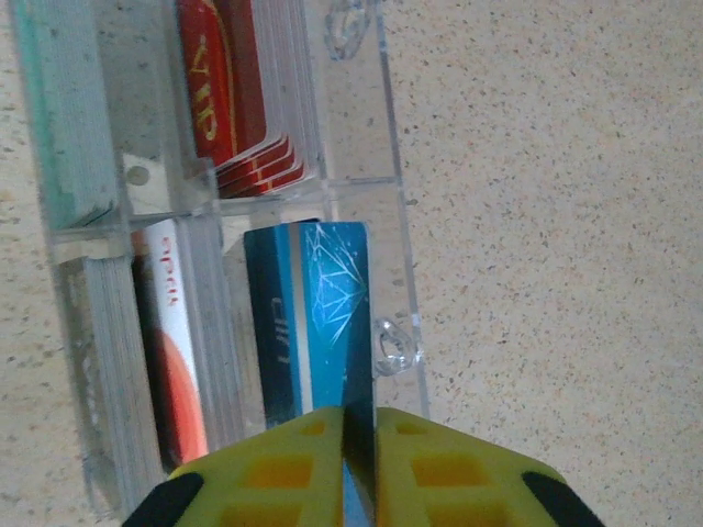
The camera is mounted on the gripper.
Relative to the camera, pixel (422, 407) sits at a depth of 23.6 centimeters.
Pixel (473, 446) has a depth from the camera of 7.1 centimeters.
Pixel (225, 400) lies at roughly 12.4 centimeters from the camera.
